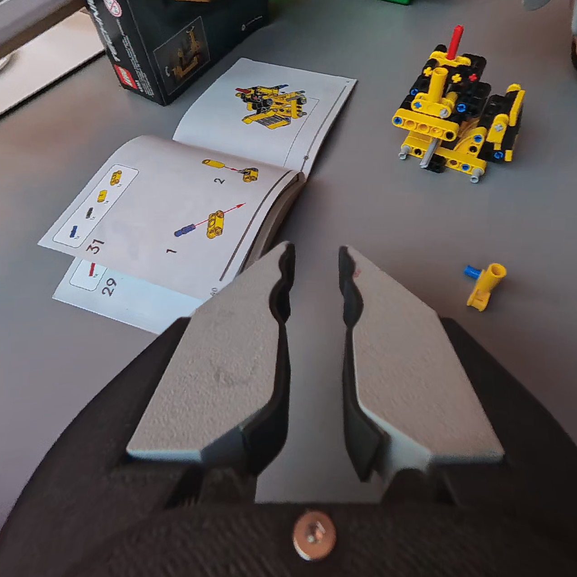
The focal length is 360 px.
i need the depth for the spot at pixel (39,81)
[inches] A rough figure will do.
12 inches
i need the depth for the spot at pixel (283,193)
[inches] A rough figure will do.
8 inches
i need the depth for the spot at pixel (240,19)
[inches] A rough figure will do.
12 inches
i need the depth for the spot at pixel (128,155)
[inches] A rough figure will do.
8 inches
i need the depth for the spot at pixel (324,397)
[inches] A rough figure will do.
7 inches
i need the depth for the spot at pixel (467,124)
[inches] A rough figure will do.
9 inches
